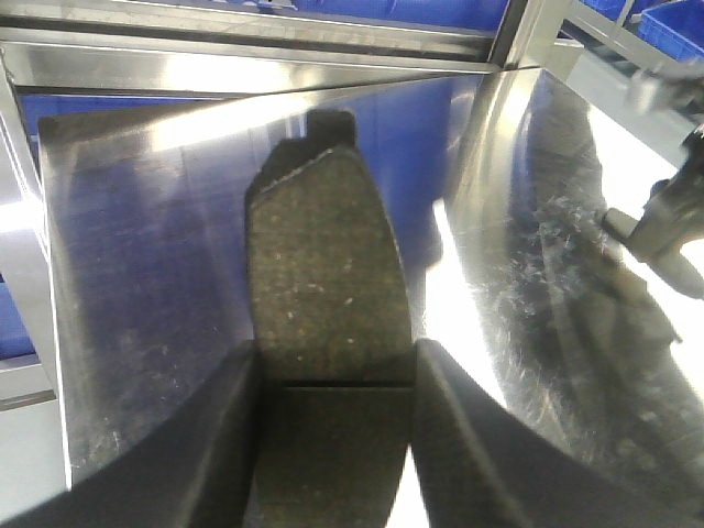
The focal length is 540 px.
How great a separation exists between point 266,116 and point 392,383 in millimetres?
473

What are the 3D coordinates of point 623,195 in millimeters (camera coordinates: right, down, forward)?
(279, -44, 537)

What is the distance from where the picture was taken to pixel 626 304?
0.429 meters

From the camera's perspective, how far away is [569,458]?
0.074 metres

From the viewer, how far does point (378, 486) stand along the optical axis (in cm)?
11.9

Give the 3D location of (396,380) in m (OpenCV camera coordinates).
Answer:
(0.012, 0.030, 0.115)

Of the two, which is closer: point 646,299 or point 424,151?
point 646,299

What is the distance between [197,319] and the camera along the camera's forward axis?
36.1 cm

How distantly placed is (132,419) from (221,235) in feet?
0.505

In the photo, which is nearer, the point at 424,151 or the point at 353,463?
the point at 353,463

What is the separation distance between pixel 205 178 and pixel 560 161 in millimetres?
362

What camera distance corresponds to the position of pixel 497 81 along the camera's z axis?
68.5 centimetres

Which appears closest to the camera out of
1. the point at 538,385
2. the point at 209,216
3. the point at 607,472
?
the point at 607,472

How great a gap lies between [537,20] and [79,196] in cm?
55.8

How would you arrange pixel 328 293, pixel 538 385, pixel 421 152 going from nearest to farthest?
pixel 328 293 < pixel 538 385 < pixel 421 152

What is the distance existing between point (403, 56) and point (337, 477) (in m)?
0.632

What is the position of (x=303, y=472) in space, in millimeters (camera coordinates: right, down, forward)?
(-8, 51, 119)

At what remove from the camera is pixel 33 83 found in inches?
19.13

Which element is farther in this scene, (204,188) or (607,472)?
(204,188)

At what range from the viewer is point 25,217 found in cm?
54.2

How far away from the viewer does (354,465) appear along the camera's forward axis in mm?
118

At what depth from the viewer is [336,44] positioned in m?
0.632

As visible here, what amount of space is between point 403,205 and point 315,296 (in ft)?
1.227
